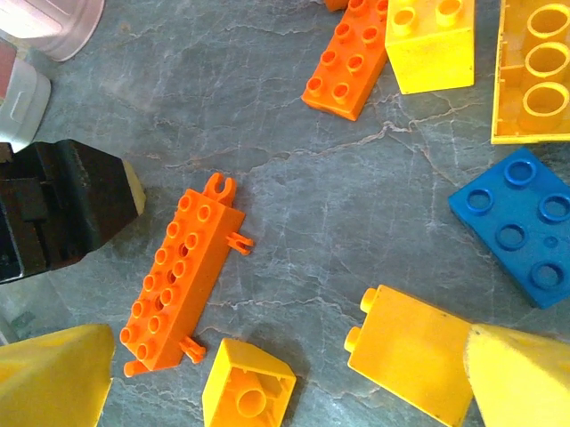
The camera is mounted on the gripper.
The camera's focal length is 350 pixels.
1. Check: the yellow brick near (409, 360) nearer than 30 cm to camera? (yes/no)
yes
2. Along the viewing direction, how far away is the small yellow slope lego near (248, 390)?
About 5.9 in.
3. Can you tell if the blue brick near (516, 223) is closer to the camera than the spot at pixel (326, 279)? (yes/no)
yes
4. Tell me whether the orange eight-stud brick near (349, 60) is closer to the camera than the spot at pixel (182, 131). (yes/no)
yes
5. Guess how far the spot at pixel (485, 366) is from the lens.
Its depth is about 3.3 in.
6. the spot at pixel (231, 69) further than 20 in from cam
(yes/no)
no
